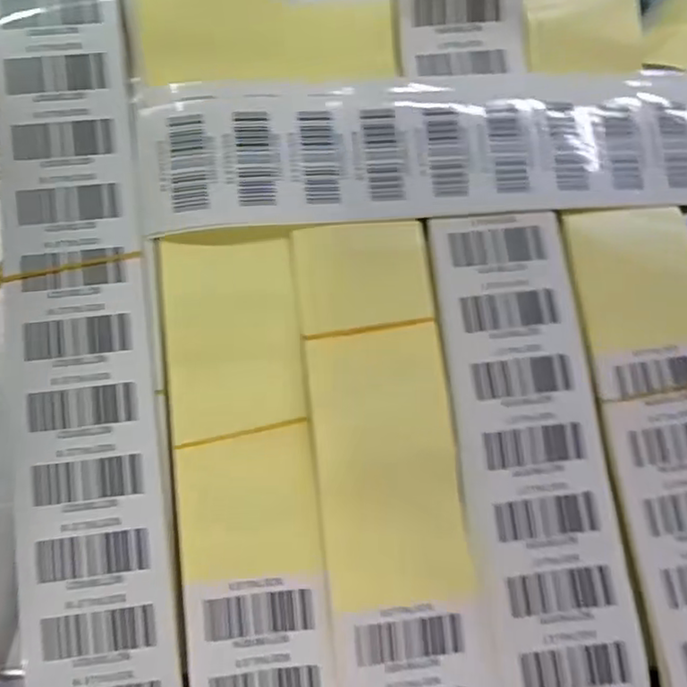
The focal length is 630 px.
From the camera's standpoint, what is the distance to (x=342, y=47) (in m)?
0.250

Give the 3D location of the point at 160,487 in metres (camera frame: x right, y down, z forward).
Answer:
(-0.067, 0.051, 0.226)

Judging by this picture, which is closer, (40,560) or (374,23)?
(40,560)

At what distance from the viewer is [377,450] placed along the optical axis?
239 millimetres

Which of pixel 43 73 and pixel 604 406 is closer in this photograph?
pixel 43 73

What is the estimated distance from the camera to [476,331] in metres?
0.248

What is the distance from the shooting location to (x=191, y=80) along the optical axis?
0.769 feet

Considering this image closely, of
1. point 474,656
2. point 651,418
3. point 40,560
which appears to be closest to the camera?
point 40,560

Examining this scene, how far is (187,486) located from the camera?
23.1 centimetres

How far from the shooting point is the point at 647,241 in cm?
27.1

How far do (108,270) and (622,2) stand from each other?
24.2cm

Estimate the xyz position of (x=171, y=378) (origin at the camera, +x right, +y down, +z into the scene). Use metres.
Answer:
(-0.065, 0.013, 0.231)

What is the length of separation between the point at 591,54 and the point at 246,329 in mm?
188

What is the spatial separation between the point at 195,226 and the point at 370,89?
9.1 cm

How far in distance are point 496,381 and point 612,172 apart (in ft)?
0.333

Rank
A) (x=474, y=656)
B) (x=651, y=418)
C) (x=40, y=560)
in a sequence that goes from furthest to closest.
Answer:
(x=651, y=418)
(x=474, y=656)
(x=40, y=560)

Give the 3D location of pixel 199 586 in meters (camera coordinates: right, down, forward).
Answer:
(-0.052, 0.086, 0.228)

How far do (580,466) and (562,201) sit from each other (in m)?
0.103

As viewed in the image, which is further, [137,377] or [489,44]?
[489,44]

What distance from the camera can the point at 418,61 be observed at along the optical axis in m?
0.258

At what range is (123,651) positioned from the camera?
0.721 ft

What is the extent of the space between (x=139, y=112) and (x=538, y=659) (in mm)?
249

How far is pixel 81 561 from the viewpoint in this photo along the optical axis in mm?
218
